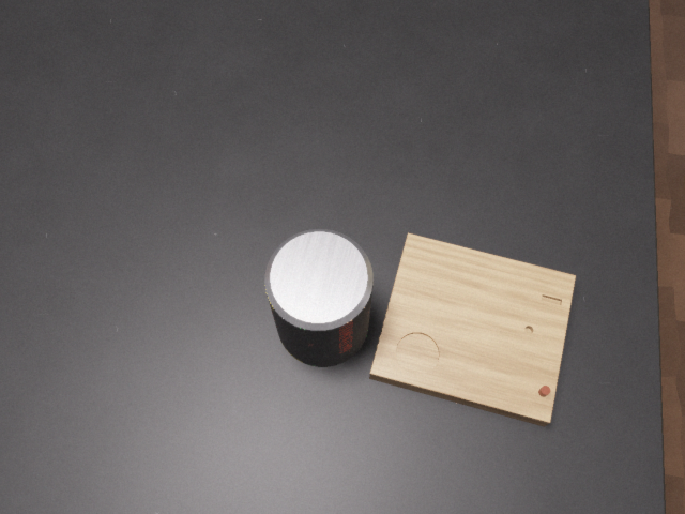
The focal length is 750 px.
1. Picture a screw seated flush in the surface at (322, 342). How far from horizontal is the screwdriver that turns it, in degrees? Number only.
0
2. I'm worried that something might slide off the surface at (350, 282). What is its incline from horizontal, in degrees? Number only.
0
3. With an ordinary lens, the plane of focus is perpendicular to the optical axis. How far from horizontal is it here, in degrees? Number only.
22
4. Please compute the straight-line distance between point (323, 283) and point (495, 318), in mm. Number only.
161
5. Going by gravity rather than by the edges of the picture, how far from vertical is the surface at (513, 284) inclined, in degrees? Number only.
90
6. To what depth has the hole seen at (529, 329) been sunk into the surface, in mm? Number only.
6
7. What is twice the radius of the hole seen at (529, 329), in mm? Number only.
7
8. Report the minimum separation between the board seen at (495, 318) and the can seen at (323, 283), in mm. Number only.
11
